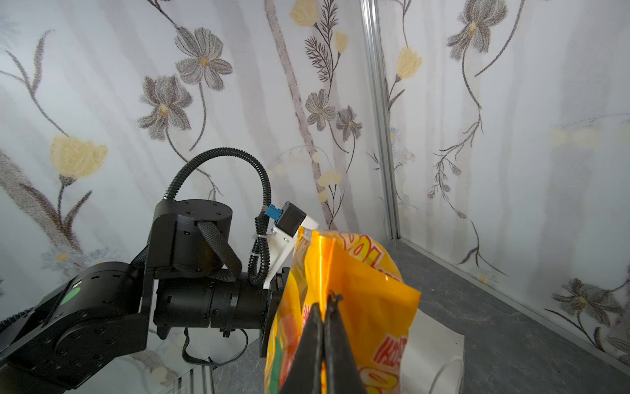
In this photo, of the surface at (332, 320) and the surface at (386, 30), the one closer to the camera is the surface at (332, 320).
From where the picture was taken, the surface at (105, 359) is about 7.3 inches away.
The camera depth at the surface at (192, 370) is 24.0 inches.
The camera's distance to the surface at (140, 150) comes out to 17.5 inches.
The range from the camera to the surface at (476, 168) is 21.9 inches.
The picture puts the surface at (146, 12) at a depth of 15.8 inches.
